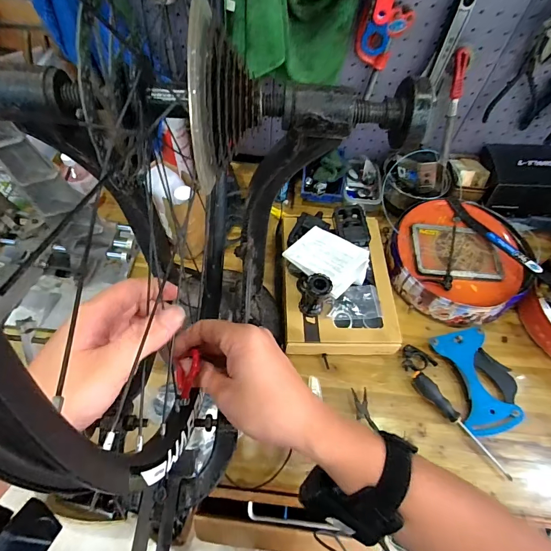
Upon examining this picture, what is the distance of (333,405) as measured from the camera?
0.678 metres

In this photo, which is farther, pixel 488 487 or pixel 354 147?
pixel 354 147

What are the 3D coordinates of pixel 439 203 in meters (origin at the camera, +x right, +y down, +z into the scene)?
(0.379, -0.166, 0.835)

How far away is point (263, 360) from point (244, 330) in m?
0.028

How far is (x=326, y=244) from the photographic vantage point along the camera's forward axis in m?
0.741

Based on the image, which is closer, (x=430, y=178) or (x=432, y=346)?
(x=432, y=346)

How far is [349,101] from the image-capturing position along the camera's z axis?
11.42 inches

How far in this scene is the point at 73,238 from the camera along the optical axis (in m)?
0.677

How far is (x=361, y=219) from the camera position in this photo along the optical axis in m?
0.815

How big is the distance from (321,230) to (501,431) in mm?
512

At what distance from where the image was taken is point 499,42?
2.274ft

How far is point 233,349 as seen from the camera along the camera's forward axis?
282 mm

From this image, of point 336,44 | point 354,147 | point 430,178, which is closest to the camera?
point 336,44

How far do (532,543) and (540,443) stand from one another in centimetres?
53.1

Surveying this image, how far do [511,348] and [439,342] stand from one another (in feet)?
0.688

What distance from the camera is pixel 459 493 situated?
26.8 centimetres

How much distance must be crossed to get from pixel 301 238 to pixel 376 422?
0.390m

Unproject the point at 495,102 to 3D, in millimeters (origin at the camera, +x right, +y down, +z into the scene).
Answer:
(482, -378, 793)

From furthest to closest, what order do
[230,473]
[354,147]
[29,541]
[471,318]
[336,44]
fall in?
[354,147]
[471,318]
[336,44]
[230,473]
[29,541]

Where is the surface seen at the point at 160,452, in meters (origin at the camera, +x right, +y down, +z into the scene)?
(-0.074, 0.114, 0.233)

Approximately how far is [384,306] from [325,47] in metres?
0.508

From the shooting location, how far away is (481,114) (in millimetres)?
822

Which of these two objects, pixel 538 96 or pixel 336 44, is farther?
pixel 538 96
